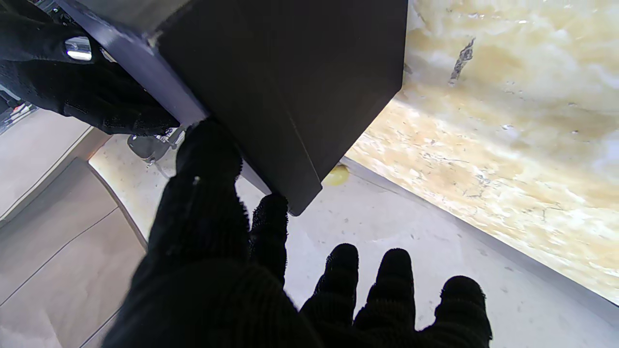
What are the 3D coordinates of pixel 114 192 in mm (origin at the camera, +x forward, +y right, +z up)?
(562, -412, -30)

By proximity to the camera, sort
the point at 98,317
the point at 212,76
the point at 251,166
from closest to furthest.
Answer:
the point at 212,76 < the point at 251,166 < the point at 98,317

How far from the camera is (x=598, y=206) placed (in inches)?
7.67

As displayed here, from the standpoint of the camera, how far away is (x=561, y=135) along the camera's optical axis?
17.4cm

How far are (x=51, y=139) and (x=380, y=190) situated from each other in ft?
2.602

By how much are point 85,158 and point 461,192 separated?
779 millimetres

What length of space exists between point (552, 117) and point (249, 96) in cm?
19.3

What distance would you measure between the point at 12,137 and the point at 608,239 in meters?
1.133

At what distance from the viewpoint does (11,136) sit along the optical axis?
67.9 cm

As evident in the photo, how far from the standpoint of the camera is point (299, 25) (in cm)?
11.1

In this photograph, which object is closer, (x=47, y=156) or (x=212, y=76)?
(x=212, y=76)

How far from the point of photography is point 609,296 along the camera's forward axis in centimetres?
26.6

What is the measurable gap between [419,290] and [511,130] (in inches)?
8.33

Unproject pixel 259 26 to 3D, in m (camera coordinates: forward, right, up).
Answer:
(0.097, -0.017, 0.056)

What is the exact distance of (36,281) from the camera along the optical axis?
0.473 metres

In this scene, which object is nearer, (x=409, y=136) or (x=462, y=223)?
(x=409, y=136)

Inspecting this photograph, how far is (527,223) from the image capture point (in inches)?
10.37

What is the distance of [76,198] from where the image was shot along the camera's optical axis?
57.1 cm

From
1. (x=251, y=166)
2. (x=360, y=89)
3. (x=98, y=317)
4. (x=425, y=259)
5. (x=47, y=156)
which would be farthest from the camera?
(x=47, y=156)

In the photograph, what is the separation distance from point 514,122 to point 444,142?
0.220ft

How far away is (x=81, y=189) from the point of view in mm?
581

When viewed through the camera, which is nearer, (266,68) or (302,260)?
(266,68)

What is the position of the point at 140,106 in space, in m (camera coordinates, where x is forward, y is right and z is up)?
(0.261, -0.166, 0.072)
